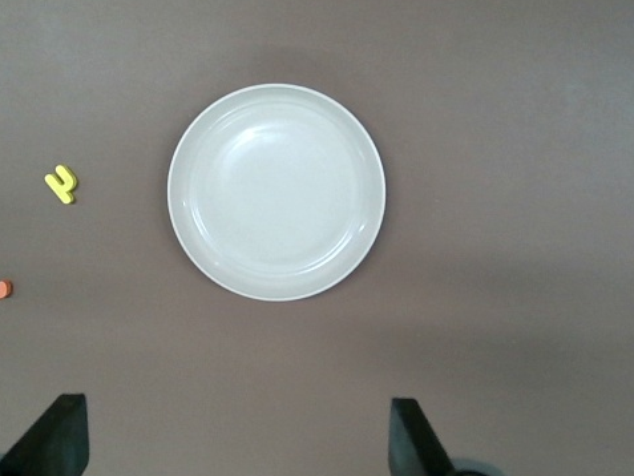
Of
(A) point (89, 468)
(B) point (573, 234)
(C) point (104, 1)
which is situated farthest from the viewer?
(A) point (89, 468)

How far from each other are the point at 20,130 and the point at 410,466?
0.489 metres

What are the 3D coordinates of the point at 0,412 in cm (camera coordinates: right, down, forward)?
(-33.9, 18.8, 52.9)

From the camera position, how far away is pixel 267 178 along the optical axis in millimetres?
481

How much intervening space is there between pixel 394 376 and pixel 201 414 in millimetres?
202

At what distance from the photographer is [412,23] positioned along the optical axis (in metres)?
0.464

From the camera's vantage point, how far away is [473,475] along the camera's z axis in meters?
0.111

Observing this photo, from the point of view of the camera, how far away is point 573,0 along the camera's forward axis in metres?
0.465

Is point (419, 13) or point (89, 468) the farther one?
point (89, 468)

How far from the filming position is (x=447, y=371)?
1.724 feet

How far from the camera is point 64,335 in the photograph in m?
0.513

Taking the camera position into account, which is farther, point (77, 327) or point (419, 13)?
point (77, 327)

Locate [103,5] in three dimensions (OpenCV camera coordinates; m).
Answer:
(-0.198, -0.215, 0.454)

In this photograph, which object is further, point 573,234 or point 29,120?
point 573,234

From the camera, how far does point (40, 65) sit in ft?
1.515

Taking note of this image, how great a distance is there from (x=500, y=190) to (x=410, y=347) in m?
0.174

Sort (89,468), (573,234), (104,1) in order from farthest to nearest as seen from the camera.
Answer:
1. (89,468)
2. (573,234)
3. (104,1)

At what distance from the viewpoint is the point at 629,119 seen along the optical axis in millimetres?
485

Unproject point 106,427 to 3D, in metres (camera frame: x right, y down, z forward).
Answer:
(-0.223, 0.201, 0.533)

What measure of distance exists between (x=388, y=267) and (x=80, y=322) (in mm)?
316

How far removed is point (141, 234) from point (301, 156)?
17.4cm

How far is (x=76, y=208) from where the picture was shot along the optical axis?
0.488 meters

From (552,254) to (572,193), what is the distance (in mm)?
60
